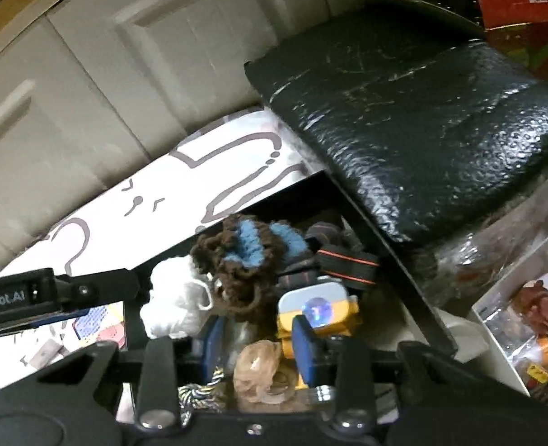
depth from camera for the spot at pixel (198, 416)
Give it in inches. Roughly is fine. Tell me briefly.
Looks like 2 inches.
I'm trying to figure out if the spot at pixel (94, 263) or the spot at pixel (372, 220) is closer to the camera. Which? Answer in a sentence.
The spot at pixel (372, 220) is closer to the camera.
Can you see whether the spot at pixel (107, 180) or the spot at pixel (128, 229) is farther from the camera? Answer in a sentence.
The spot at pixel (107, 180), it's more distant.
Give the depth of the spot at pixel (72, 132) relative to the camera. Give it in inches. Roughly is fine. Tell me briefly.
Approximately 17 inches.
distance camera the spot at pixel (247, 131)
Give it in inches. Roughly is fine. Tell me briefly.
About 18 inches from the camera.
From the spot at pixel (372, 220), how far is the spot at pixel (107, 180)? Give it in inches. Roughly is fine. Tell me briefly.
Roughly 17 inches in a straight line.
